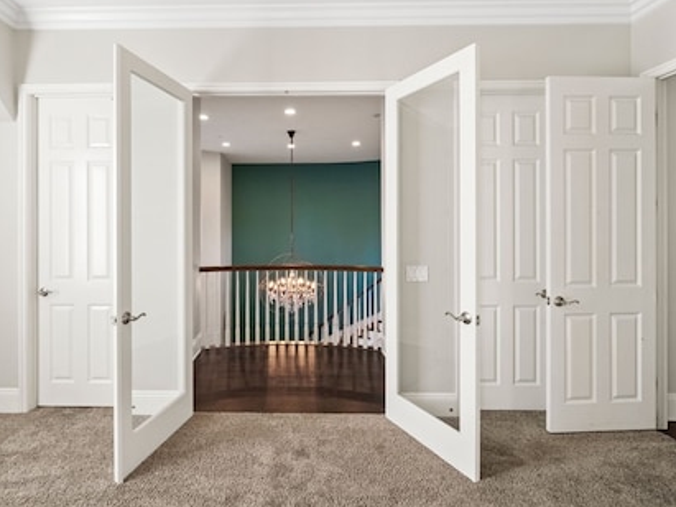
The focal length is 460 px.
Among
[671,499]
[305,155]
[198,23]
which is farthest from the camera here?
[305,155]

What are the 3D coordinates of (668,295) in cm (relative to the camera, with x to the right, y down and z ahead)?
(233, 28, 359)

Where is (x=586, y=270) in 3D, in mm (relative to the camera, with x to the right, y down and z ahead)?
(1641, 101, 3299)

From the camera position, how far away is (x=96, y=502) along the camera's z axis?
2220 millimetres

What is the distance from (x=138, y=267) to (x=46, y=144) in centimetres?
142

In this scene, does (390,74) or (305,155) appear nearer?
(390,74)

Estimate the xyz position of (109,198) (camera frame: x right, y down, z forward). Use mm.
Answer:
(-1753, -424, 3285)

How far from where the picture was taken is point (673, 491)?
2670mm

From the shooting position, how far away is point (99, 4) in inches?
117

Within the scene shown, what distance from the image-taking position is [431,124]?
307 centimetres

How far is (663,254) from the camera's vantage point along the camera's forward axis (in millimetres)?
3424

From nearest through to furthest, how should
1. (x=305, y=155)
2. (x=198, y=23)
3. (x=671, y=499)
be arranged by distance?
(x=671, y=499)
(x=198, y=23)
(x=305, y=155)

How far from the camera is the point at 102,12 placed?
306 cm

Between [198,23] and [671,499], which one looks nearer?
[671,499]

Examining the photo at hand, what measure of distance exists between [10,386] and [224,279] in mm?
3041

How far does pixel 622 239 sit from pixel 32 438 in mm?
4134

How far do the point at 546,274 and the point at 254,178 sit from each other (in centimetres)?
714

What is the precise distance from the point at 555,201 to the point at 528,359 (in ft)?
3.95

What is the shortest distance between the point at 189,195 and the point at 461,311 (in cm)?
196

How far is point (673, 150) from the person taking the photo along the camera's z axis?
3.51 m

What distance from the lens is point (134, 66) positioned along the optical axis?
247 cm

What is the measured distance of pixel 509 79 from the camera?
343cm
